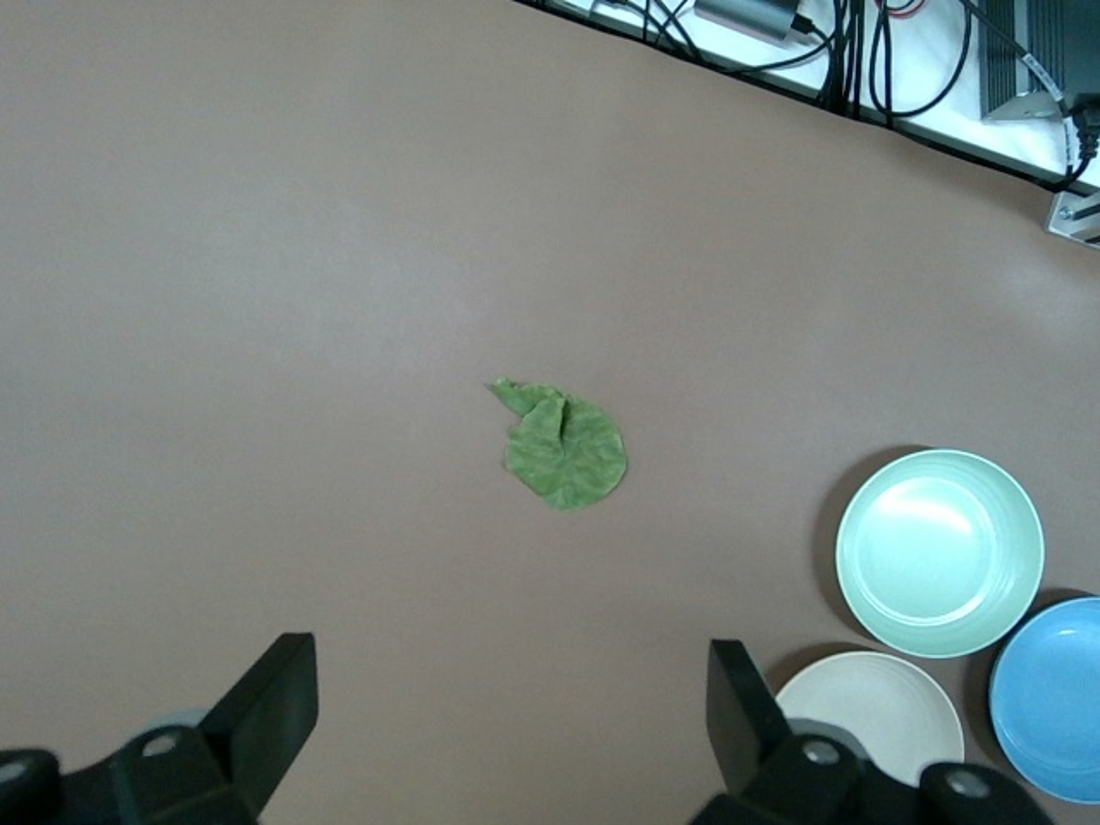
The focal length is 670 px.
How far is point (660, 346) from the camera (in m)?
0.65
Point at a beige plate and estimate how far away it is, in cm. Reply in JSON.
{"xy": [868, 731], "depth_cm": 63.8}
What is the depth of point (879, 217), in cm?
64.7
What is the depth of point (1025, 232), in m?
0.65
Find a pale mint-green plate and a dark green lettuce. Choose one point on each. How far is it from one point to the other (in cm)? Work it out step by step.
Pale mint-green plate: at (939, 556), depth ≈ 63.9 cm
Dark green lettuce: at (568, 452), depth ≈ 63.9 cm
Gap in the image plane ≈ 37.3 cm
Depth gap = 63.9 − 63.9 = 0.0 cm
Distance = √(gap in the image plane² + depth gap²) = √(37.3² + 0.0²) = 37.3 cm
